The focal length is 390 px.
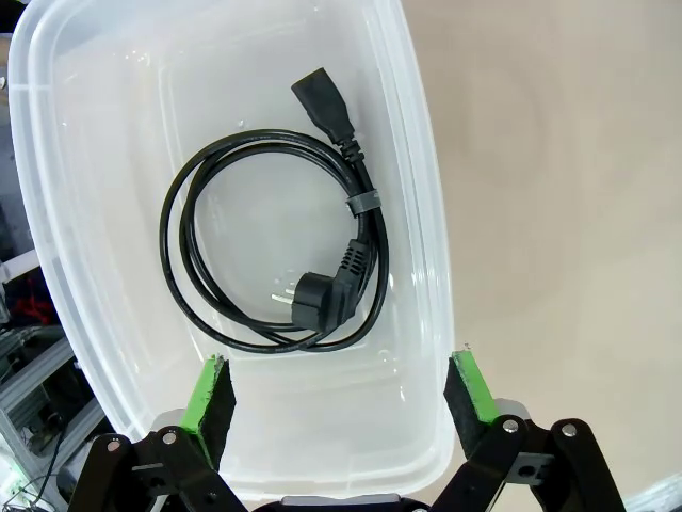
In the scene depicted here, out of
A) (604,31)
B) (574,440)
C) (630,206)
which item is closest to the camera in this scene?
(574,440)

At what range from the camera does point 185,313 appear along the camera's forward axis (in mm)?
265

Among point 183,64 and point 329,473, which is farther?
point 183,64

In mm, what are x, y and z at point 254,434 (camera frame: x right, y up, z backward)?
(-62, -125, -259)

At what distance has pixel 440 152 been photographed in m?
0.25

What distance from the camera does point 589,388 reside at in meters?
0.29

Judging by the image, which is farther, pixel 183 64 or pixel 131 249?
pixel 131 249

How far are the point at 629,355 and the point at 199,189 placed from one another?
388mm

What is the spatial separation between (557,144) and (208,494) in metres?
0.28

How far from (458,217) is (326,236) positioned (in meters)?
0.09

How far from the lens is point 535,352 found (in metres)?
0.29

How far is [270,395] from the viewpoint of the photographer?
0.30 m

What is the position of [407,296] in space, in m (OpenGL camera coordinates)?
(0.050, -0.024, -0.279)

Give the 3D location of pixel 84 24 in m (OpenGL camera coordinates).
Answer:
(-0.159, 0.149, -0.169)

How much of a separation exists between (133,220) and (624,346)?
1.403 ft

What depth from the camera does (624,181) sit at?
9.22 inches

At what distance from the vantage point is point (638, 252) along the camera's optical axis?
24.9 cm

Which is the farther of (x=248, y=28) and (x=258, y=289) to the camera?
(x=258, y=289)

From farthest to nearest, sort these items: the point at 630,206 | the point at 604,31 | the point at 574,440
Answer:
1. the point at 630,206
2. the point at 604,31
3. the point at 574,440

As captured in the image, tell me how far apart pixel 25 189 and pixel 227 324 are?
0.18 meters

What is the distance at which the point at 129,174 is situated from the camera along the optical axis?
0.840 feet

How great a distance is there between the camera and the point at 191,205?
250 millimetres

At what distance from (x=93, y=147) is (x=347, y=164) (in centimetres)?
17.3
